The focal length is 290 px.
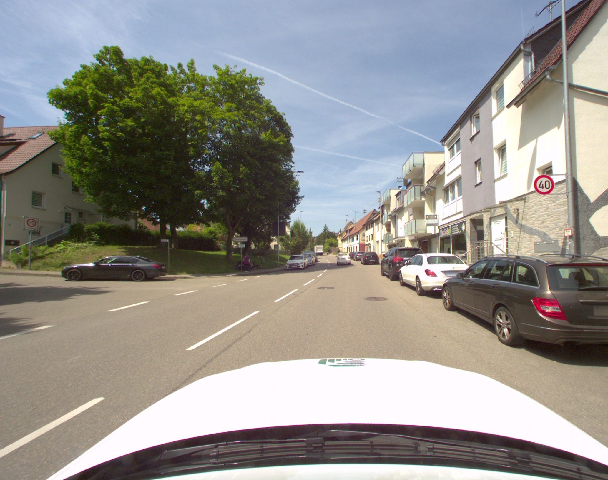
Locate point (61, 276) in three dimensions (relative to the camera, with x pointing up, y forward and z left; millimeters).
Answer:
(-2236, 19143, 14484)

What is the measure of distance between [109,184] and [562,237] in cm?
2687

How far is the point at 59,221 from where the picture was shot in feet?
86.2

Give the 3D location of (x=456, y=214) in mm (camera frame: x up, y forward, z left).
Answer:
(1510, 16078, -9108)

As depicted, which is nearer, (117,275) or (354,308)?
(354,308)

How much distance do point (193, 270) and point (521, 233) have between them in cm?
2122

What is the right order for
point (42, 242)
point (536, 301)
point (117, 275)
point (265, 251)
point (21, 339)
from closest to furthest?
point (536, 301)
point (21, 339)
point (117, 275)
point (42, 242)
point (265, 251)

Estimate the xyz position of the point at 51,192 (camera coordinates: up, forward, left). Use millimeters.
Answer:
(3731, 25838, 20033)

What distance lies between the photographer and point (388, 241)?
35.1 m

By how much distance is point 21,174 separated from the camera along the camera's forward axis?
2376cm

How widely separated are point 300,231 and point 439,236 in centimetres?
4233

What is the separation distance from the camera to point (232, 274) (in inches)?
893

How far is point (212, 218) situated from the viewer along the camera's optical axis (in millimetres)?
25384

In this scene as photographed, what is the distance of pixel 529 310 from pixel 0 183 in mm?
31383

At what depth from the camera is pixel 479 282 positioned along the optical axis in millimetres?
5191

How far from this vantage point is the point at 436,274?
864cm

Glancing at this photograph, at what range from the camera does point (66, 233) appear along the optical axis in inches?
1062

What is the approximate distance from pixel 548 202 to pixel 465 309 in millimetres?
5879

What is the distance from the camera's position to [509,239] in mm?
10683

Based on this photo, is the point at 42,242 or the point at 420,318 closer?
the point at 420,318

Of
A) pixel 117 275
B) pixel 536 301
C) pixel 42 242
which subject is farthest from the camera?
pixel 42 242

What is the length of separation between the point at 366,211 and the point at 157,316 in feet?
211

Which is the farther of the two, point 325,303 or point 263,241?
point 263,241
